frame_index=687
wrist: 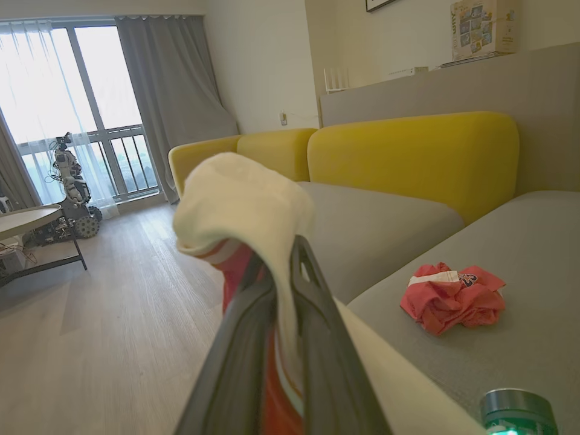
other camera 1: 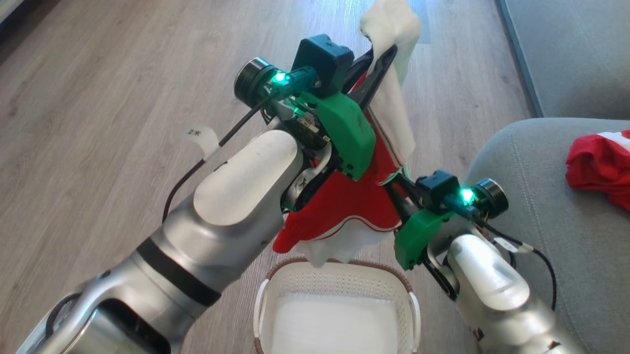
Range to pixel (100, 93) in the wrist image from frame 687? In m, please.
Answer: 3.16 m
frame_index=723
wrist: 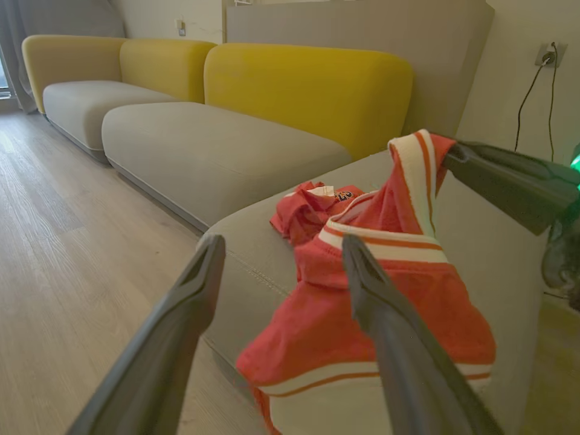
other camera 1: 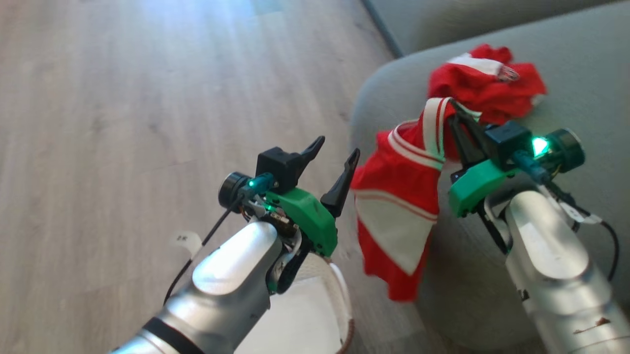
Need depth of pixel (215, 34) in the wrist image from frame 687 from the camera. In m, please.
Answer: 3.31 m
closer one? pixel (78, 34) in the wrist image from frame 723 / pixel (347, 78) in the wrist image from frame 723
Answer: Pixel (347, 78) in the wrist image from frame 723
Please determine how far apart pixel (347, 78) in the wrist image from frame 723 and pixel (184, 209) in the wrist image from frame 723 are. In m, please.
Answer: 0.77 m
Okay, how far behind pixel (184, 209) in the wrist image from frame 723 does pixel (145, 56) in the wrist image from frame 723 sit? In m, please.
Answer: 0.96 m
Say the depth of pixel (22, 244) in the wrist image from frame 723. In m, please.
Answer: 1.00 m
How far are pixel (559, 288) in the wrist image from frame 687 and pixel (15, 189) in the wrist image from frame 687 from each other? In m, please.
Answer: 3.77 m
